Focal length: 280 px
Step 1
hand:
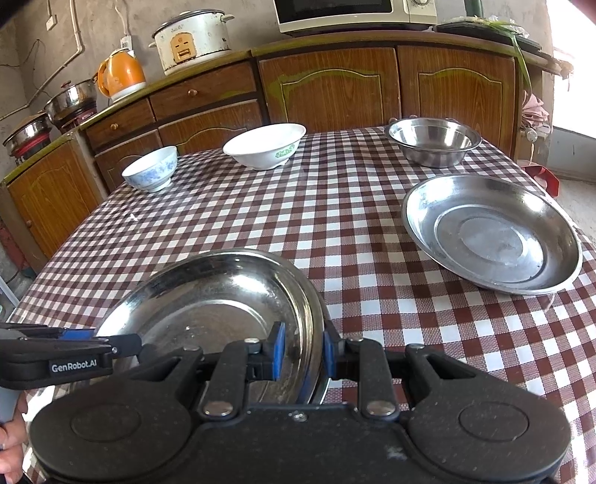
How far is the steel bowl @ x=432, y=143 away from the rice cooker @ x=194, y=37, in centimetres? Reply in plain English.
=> The steel bowl @ x=432, y=143 and the rice cooker @ x=194, y=37 are 81 centimetres apart.
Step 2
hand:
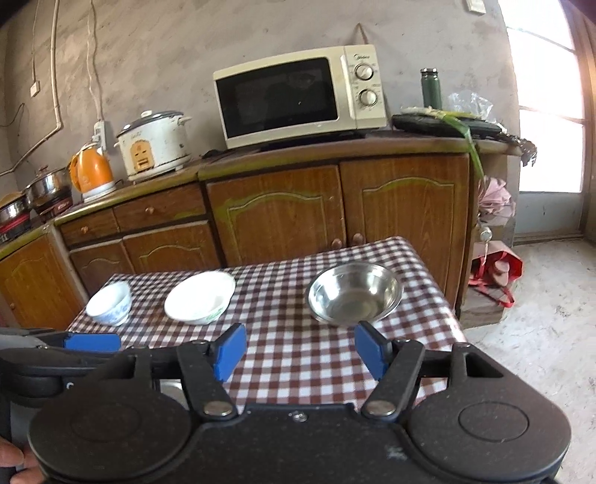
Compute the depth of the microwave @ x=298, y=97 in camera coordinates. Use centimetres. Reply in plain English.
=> From the lens, the microwave @ x=298, y=97 is about 65 centimetres away.
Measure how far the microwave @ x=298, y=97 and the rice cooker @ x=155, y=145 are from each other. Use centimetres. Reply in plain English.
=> The straight-line distance between the microwave @ x=298, y=97 and the rice cooker @ x=155, y=145 is 51 centimetres.
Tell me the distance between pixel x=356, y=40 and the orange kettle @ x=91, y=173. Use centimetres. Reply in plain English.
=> In the real scene, pixel x=356, y=40 and the orange kettle @ x=91, y=173 are separated by 121 centimetres, point to point.
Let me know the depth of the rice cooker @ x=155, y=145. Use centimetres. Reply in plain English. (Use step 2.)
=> The rice cooker @ x=155, y=145 has a depth from the camera of 80 centimetres.
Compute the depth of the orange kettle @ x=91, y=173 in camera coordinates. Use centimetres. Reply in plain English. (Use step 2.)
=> Seen from the camera, the orange kettle @ x=91, y=173 lies at a depth of 85 centimetres.
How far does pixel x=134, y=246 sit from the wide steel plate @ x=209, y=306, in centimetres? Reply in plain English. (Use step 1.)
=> Taking depth into account, the wide steel plate @ x=209, y=306 and pixel x=134, y=246 are 24 centimetres apart.
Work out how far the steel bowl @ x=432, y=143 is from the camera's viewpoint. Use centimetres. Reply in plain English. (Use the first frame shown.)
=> Looking through the camera, the steel bowl @ x=432, y=143 is about 42 centimetres away.
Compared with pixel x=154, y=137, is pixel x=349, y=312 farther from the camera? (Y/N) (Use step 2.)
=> N
